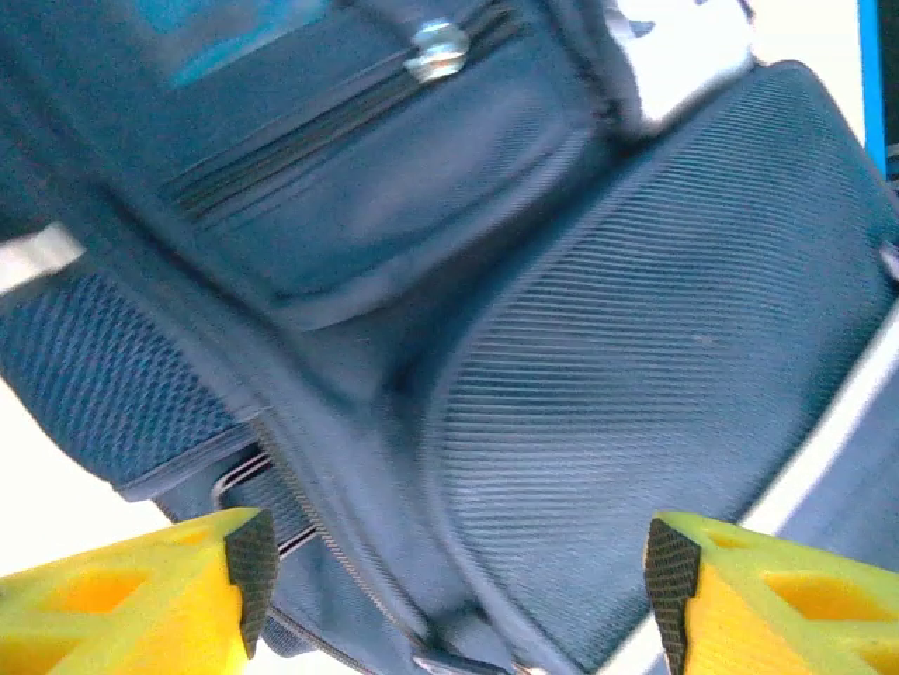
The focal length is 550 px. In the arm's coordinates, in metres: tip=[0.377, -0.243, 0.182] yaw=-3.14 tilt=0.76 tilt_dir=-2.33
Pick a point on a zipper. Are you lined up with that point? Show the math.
Zipper: pixel (495, 24)
Going straight down, the gripper lands at: (335, 478)
Gap right in the picture ~ 0.039 m
Gap up in the picture ~ 0.126 m
Picture right, in the arm's axes = (cos(yaw), sin(yaw)) = (cos(-3.14), sin(-3.14)) = (-1.000, -0.002)
Picture up, in the arm's axes = (-sin(yaw), cos(yaw)) = (0.002, -1.000)
Move = gap right * picture right + gap up * picture up = 0.039 * (-1.000, -0.002) + 0.126 * (0.002, -1.000) = (-0.039, -0.126) m
Goal = tip + move = (0.377, -0.243) + (-0.039, -0.126) = (0.338, -0.369) m
Length of the move = sqrt((-0.039)**2 + (-0.126)**2) = 0.132 m
Lined up (within 0.02 m)? 0.132 >= 0.02, so no
